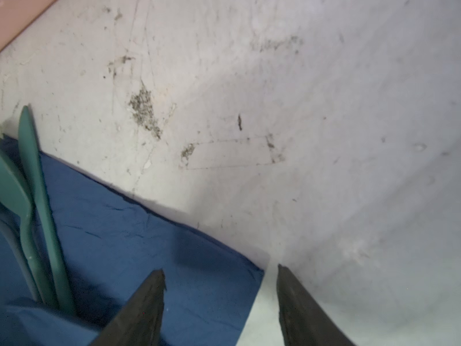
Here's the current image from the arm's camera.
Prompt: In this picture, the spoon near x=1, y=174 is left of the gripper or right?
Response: Left

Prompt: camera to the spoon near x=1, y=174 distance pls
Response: ~5.2 in

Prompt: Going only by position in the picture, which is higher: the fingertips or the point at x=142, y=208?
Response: The point at x=142, y=208

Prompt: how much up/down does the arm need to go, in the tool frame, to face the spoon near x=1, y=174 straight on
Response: Up 1.0 in

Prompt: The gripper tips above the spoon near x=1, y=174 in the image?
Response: No

